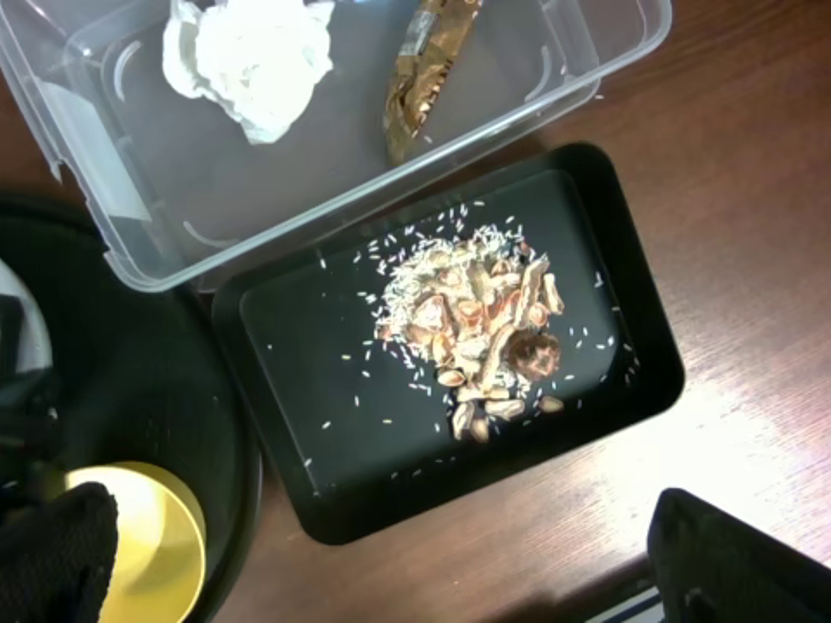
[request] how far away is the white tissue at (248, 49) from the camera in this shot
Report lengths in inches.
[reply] The camera is 12.4 inches from the white tissue at (248, 49).
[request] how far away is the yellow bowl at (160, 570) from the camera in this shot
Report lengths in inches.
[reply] The camera is 15.2 inches from the yellow bowl at (160, 570).
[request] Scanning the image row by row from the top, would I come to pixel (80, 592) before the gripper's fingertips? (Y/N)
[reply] N.
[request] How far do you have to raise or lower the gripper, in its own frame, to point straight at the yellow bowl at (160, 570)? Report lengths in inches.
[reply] The gripper's vertical error to the yellow bowl at (160, 570), expressed in its own frame, is 10.0 inches down.
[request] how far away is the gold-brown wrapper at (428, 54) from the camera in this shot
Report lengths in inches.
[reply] The camera is 13.9 inches from the gold-brown wrapper at (428, 54).
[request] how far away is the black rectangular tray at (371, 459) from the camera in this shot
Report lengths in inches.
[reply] The camera is 15.7 inches from the black rectangular tray at (371, 459).
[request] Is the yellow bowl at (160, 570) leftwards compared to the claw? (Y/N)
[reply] Y
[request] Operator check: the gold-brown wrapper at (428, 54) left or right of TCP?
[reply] right
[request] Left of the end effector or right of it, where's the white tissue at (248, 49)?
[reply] Left, I think.
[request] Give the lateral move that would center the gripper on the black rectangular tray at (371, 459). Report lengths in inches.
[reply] 0.3 inches to the left, more or less.
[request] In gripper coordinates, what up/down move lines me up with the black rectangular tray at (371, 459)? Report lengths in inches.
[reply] The gripper's vertical error to the black rectangular tray at (371, 459), expressed in its own frame, is 7.5 inches down.
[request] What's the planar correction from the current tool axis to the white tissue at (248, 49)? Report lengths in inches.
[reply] To center the white tissue at (248, 49) on the tool axis, the gripper moves 3.0 inches to the left and 2.9 inches up.
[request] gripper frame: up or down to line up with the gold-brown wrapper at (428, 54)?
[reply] In the gripper frame, the vertical direction toward the gold-brown wrapper at (428, 54) is up.
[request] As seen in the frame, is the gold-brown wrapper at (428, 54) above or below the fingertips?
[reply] The gold-brown wrapper at (428, 54) appears above the fingertips in the frame.
